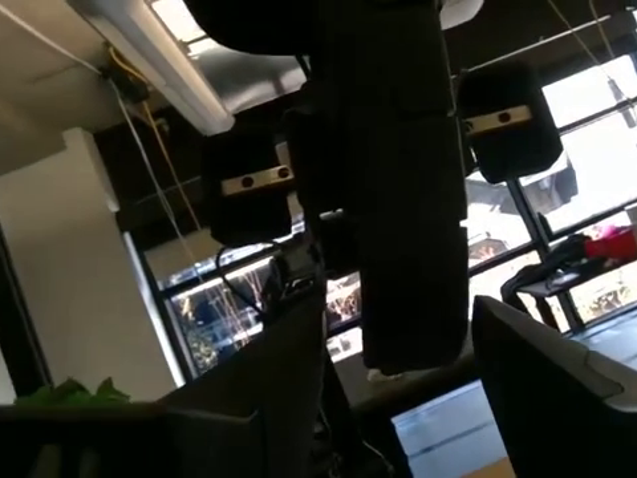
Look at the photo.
Is pixel (560, 349) or is pixel (581, 93) the farther one from the camera?
(A) pixel (560, 349) (B) pixel (581, 93)
(B) pixel (581, 93)
What is the distance between the camera and pixel (595, 97)?
(A) 3.61m (B) 2.32m
(A) 3.61m
Let me know the depth of pixel (611, 233).
(A) 3.56m (B) 2.26m
(B) 2.26m
Of pixel (453, 251) and pixel (125, 307), which one is farther from the camera?
(A) pixel (453, 251) (B) pixel (125, 307)
(B) pixel (125, 307)
Quick check: how far is pixel (453, 251) from pixel (611, 233)?
(A) 1.87m (B) 2.68m
(B) 2.68m
How far does pixel (117, 314) lie from the point of view of this shot?
(A) 3.29m (B) 5.17m (C) 2.09m
(A) 3.29m
